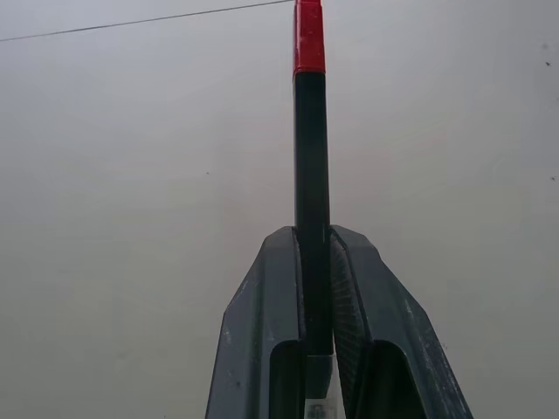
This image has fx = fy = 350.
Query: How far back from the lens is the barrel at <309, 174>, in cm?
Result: The camera is 9.4 cm from the barrel at <309, 174>.
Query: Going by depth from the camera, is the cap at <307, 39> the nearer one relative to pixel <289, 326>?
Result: Nope
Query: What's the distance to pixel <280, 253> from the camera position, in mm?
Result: About 76 mm from the camera.
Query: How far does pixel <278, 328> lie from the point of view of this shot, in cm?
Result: I'd say 6.1 cm.
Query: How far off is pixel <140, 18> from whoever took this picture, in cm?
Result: Looks like 23.3 cm.
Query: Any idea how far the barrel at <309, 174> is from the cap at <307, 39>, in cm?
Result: Roughly 4.4 cm in a straight line.
